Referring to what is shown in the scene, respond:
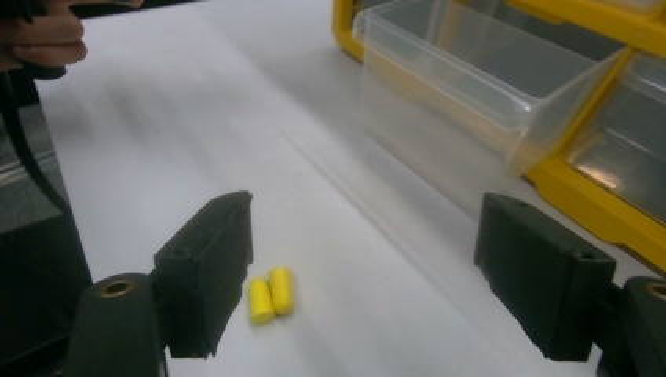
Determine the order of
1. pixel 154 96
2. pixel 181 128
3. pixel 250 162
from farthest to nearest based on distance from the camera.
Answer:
pixel 154 96, pixel 181 128, pixel 250 162

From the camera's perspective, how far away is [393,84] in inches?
8.44

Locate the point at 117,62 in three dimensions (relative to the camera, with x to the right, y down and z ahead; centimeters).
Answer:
(-22.2, -13.0, 35.0)

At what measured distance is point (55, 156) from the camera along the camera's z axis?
0.26 meters

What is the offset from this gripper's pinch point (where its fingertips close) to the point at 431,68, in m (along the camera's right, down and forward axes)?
(0.042, -0.068, 0.063)

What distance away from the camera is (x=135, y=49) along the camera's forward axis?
1.209 ft

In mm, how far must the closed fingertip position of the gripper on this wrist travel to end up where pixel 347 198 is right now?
131

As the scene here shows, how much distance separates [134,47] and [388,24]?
0.31 m

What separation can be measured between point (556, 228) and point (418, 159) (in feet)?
0.52

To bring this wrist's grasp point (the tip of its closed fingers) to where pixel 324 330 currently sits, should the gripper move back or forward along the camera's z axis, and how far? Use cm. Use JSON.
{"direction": "forward", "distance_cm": 7.0}

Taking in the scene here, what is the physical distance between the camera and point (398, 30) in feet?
0.62

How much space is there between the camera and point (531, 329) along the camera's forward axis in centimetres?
7.6

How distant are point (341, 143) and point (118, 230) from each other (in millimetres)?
170

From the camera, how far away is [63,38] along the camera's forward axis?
0.753ft

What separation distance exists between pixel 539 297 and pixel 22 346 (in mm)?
238

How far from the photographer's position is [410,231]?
8.95 inches

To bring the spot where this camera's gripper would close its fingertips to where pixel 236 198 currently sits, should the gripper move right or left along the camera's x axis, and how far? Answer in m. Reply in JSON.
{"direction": "left", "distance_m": 0.034}

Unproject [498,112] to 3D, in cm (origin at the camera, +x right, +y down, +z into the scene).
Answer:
(7.5, -3.4, 15.4)

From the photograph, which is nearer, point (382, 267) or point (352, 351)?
point (352, 351)

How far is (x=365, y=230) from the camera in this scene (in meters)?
0.23

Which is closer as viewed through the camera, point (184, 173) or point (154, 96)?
point (184, 173)

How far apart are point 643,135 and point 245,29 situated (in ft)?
1.28

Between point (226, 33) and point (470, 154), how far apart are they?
331 mm

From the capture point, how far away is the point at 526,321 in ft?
0.26

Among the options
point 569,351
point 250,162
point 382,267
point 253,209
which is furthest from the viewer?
point 250,162

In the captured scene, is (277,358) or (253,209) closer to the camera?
(277,358)

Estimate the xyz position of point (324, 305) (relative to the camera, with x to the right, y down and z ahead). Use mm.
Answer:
(-5, 66, 191)
